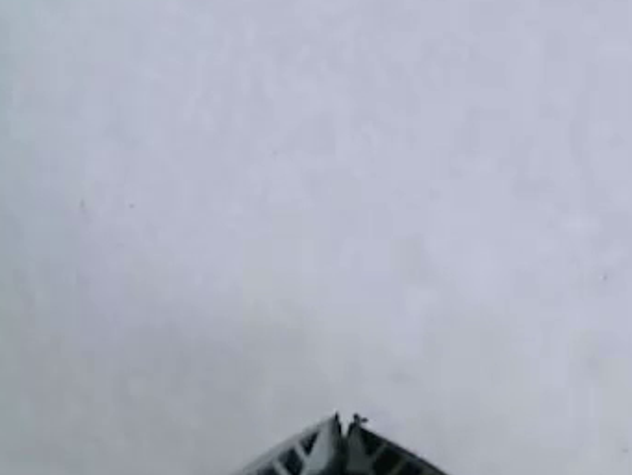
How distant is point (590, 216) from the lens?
0.16 metres

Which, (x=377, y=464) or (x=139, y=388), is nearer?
(x=377, y=464)

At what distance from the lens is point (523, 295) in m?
0.16

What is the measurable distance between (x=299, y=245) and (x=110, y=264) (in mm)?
36

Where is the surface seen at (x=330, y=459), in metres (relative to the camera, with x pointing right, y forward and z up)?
(0.002, 0.118, -0.032)

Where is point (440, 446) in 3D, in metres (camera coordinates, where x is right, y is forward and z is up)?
(0.023, 0.151, -0.039)

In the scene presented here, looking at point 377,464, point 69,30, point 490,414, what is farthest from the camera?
point 69,30

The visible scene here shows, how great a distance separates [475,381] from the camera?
15.5 centimetres

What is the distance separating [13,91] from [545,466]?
12.7cm

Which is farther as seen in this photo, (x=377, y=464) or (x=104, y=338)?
(x=104, y=338)

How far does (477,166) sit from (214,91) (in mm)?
55

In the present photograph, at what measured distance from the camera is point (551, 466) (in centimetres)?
14.9

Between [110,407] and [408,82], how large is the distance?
0.283ft

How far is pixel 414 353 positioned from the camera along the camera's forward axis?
0.16 m

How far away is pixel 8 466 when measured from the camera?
6.09 inches

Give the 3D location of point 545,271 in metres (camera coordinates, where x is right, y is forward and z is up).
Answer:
(0.045, 0.160, -0.007)

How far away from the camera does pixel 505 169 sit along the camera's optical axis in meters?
0.17

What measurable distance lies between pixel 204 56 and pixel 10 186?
0.05m

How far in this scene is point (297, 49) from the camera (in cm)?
17.6

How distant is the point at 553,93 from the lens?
6.72 inches

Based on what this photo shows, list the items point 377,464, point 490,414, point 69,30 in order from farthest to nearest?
point 69,30, point 490,414, point 377,464

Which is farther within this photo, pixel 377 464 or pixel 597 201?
pixel 597 201
